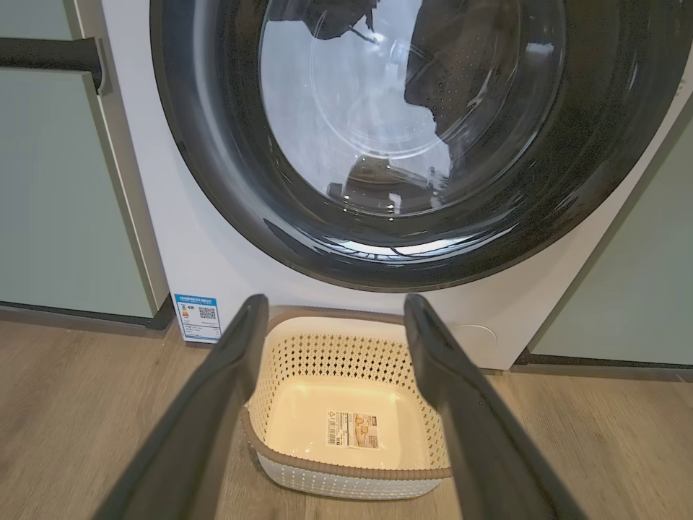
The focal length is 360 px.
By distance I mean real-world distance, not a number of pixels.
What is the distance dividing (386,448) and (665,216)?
49.2 centimetres

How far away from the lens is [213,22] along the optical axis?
0.304 metres

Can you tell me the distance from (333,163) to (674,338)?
648 millimetres

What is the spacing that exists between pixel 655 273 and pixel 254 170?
0.565 meters

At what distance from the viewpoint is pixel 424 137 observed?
39.9cm

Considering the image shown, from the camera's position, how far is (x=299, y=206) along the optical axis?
429 millimetres

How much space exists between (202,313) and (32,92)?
36.8cm

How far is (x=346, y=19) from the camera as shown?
0.331m

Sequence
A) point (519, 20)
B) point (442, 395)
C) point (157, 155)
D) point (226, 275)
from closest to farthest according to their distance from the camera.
point (442, 395), point (519, 20), point (157, 155), point (226, 275)

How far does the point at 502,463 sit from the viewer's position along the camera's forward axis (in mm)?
56

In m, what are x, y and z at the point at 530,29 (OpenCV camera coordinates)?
(0.168, -0.210, 0.315)

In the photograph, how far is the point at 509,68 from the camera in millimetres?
340

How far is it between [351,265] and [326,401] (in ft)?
0.882

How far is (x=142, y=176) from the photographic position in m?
0.426

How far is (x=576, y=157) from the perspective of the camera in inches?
14.25

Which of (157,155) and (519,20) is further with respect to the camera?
(157,155)

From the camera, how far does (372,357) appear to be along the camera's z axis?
601mm

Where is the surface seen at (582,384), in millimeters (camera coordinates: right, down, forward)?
(453, 240, 687)

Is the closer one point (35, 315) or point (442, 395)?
point (442, 395)

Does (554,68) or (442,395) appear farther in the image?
(554,68)

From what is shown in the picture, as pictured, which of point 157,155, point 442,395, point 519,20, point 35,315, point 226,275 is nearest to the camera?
point 442,395

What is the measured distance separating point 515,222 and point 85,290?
634 mm

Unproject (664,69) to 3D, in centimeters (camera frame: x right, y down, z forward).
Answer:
(27.6, -16.5, 29.6)
